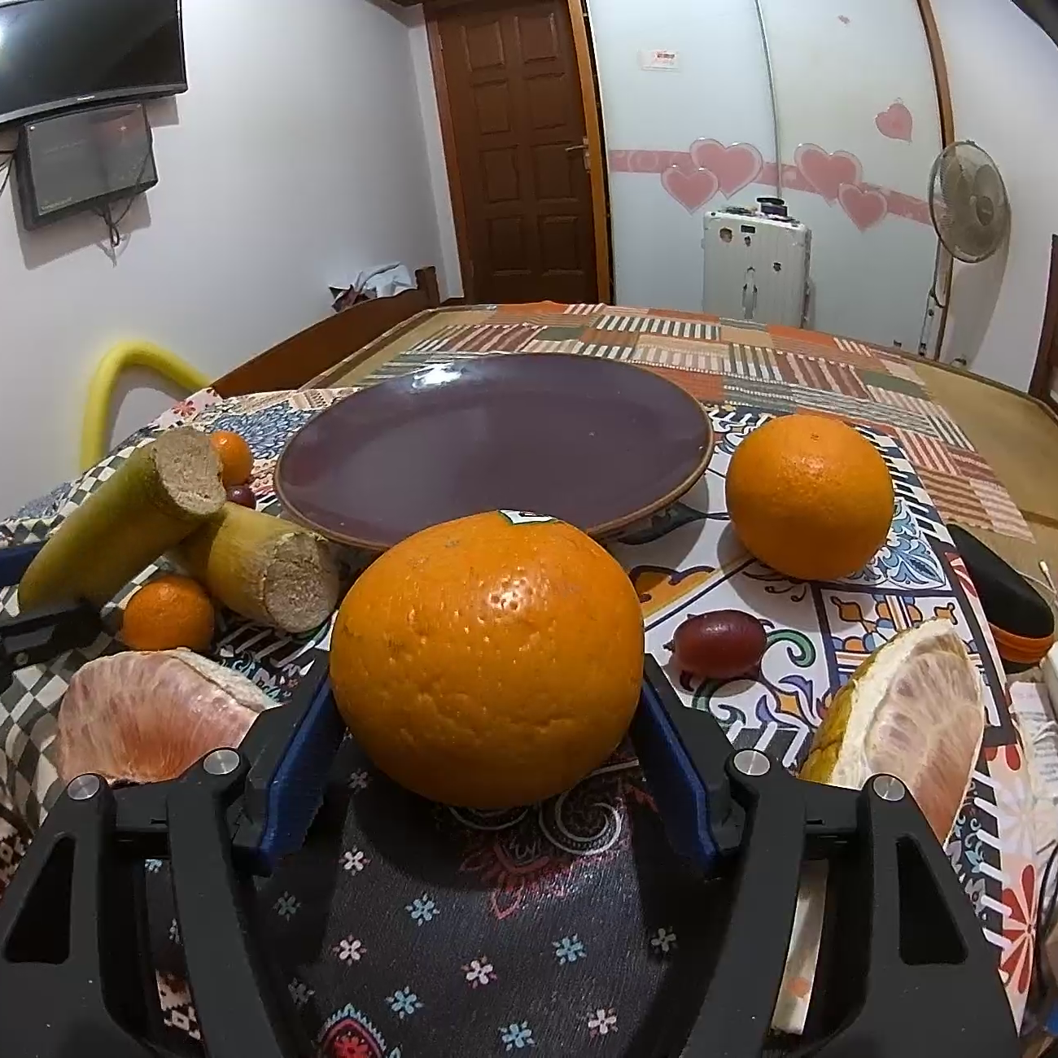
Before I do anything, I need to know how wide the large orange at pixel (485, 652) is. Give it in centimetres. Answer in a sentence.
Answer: To grasp the large orange at pixel (485, 652), the gripper must open about 6 cm.
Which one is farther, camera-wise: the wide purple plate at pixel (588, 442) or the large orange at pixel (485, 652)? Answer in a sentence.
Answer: Between the wide purple plate at pixel (588, 442) and the large orange at pixel (485, 652), the one lying at greater depth is the wide purple plate.
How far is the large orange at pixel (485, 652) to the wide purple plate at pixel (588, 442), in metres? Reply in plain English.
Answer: Straight-line distance, the large orange at pixel (485, 652) to the wide purple plate at pixel (588, 442): 0.16 m.
